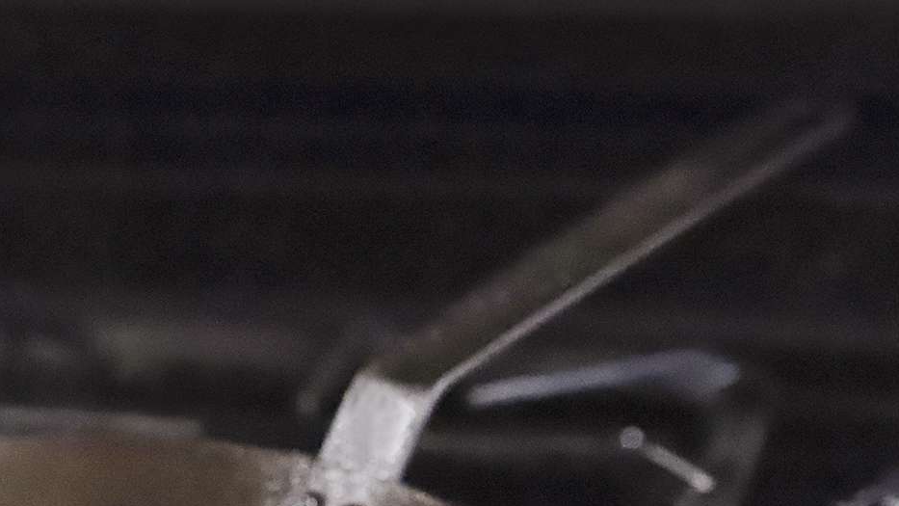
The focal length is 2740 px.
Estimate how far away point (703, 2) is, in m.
0.978
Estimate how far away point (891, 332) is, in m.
0.997
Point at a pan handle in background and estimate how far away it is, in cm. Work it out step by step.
Pixel: (562, 280)
Endpoints: (319, 454), (848, 107)
Apparent size = sqrt((848 - 319)^2 + (454 - 107)^2) = 633 px
Real size ≈ 19.7 cm
Distance = focal length * real size / apparent size = 2740 * 19.7 / 633 = 85.3 cm
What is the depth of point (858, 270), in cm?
99.5
